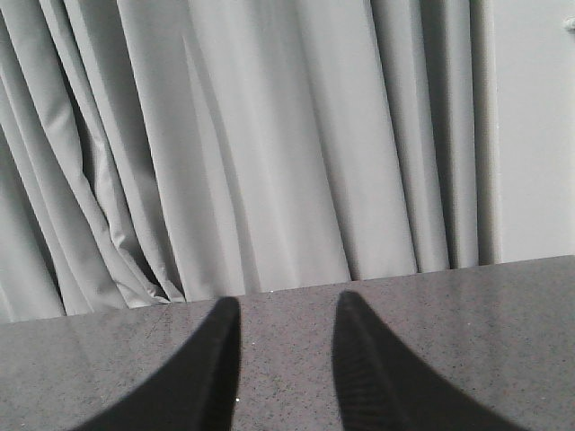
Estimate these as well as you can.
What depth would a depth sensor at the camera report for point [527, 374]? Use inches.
Around 18.6 inches.

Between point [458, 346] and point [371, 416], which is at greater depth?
The farther one is point [458, 346].

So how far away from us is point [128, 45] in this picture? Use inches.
25.3 inches.

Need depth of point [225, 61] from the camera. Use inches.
It's 26.5 inches away.

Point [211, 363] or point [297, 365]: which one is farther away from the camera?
Probably point [297, 365].

